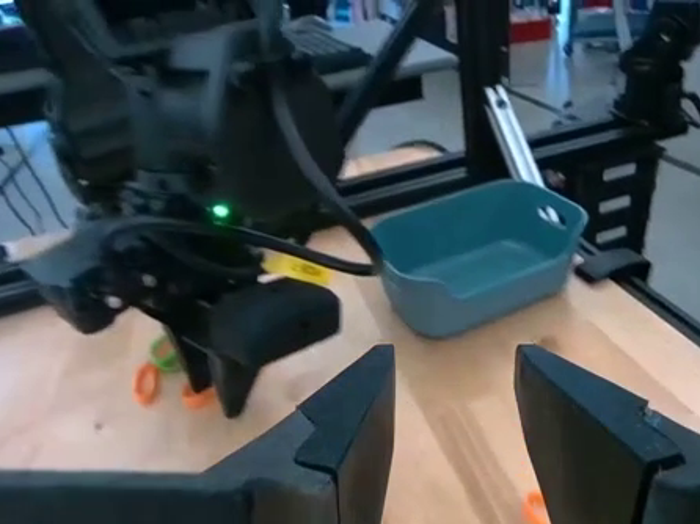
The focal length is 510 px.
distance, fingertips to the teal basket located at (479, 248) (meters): 0.345
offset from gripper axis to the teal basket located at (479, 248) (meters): 0.048 right and 0.065 down
